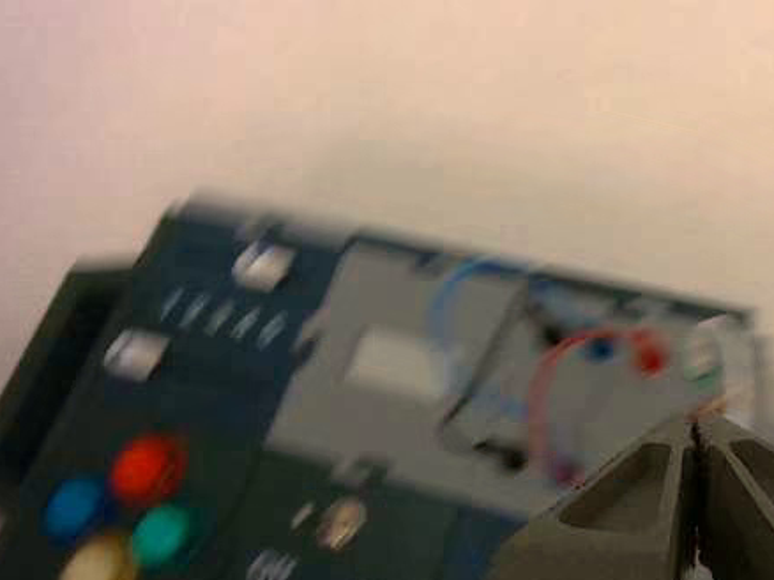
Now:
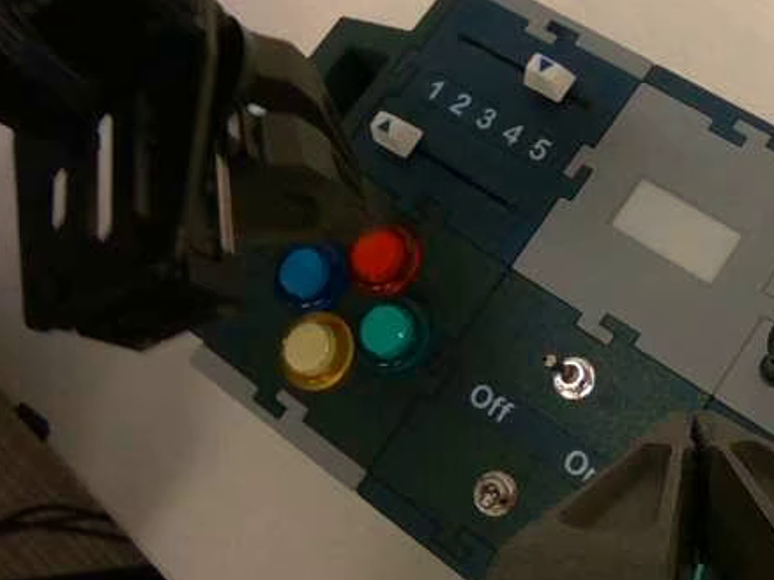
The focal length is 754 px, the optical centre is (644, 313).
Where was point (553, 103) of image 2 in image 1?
[270, 289]
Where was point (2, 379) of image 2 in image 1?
out of view
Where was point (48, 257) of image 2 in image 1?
out of view
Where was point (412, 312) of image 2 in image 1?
[184, 508]
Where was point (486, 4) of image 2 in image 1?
[200, 220]
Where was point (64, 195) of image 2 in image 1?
out of view
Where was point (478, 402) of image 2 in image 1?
[258, 573]
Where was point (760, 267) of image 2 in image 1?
[481, 375]
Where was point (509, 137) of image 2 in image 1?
[242, 326]
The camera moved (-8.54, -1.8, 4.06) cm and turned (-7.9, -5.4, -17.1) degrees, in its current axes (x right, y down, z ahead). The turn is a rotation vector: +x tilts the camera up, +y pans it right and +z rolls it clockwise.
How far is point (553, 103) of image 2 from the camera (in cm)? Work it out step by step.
Same point in image 1: (270, 289)
Lens distortion: small
With the camera's turn undone = (270, 289) rotated by (7.9, 5.4, 17.1) degrees = (385, 91)
Disparity in x = 385 − 553 = -168 px
Pixels from centre = 385 − 644 = -259 px
Depth = (focal length × move right − pixels from centre × move ahead) / disparity = (754 × (-8.54) − (-259) × 4.06) / (-168) = (-6439.16 − (-1051.54)) / (-168) = -5387.62 / (-168) = 32.1 cm
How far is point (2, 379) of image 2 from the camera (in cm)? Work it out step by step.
Same point in image 1: out of view, so can't triangulate
Depth by eye ≈ 43.3 cm
